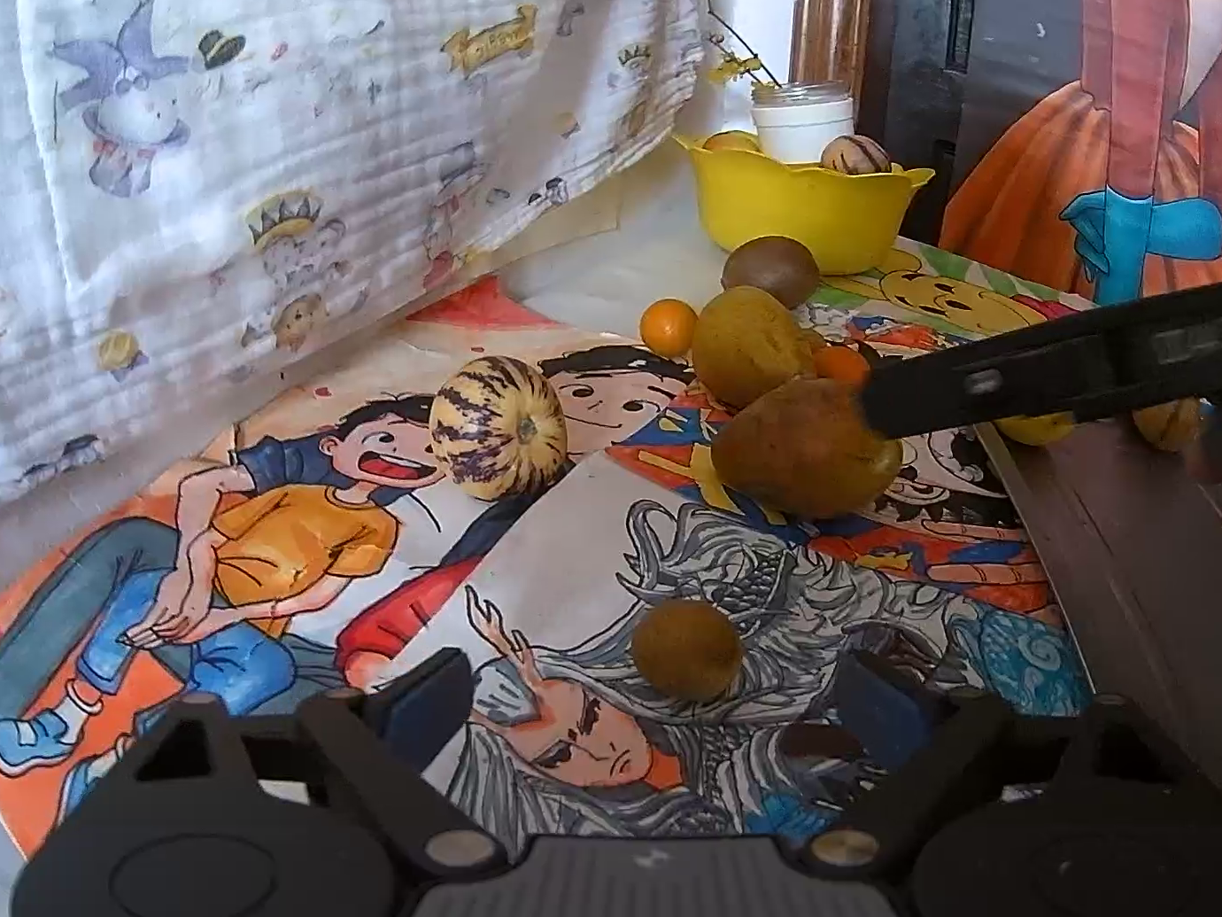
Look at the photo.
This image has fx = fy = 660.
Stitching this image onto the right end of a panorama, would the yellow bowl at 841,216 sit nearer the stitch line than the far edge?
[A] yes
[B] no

[B]

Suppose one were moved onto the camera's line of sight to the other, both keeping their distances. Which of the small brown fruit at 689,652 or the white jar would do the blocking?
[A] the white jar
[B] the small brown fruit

[B]

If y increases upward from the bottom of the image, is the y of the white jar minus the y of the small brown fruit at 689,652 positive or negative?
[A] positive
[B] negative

[A]

